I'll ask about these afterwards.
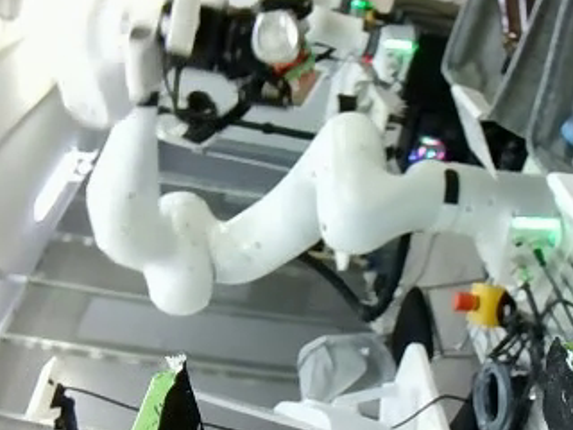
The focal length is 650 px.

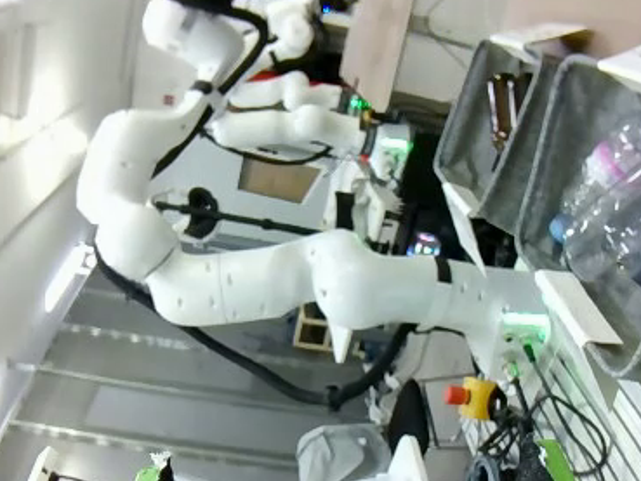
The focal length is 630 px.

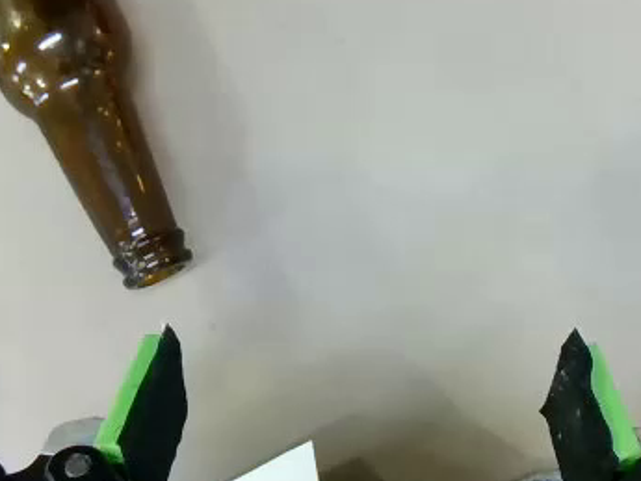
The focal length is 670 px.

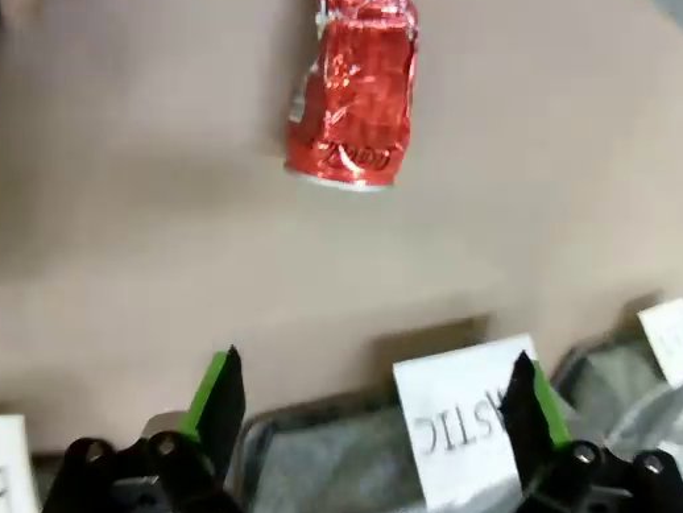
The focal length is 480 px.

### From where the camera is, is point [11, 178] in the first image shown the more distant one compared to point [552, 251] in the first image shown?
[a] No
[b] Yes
b

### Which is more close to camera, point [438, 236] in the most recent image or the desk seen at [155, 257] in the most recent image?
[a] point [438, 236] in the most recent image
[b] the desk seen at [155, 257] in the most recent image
b

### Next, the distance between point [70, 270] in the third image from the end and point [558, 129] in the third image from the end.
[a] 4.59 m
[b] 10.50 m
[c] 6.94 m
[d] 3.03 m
a

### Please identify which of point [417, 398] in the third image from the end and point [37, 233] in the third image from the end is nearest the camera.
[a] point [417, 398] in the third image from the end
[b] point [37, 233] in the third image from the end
a

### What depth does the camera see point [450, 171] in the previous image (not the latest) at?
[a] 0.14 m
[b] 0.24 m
b

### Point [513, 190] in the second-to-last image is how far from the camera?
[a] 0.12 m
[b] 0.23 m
b

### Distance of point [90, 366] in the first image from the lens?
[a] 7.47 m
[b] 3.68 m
b

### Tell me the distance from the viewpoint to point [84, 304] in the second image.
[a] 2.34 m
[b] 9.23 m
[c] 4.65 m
c

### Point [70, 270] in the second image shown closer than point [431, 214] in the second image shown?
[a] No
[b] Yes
a

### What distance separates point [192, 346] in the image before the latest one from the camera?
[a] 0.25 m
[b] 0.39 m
a

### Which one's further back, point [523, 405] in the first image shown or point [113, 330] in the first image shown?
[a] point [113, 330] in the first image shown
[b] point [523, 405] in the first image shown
a

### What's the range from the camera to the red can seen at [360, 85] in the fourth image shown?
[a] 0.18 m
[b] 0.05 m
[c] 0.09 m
a

